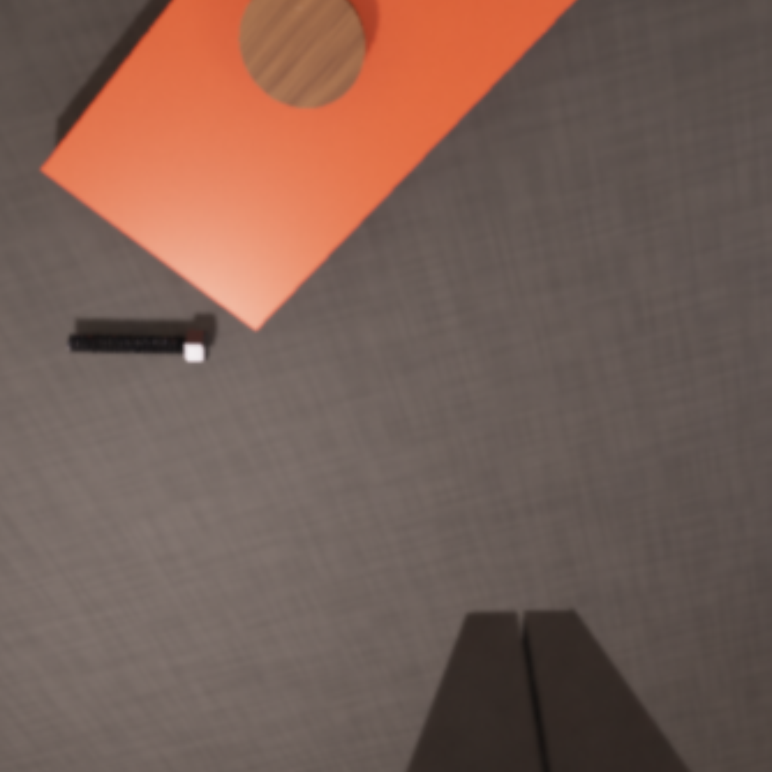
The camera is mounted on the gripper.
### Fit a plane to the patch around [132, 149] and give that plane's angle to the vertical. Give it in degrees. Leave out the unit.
90

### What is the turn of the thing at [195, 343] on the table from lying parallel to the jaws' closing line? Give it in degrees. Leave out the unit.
5

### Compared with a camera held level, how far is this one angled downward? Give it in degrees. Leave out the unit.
59

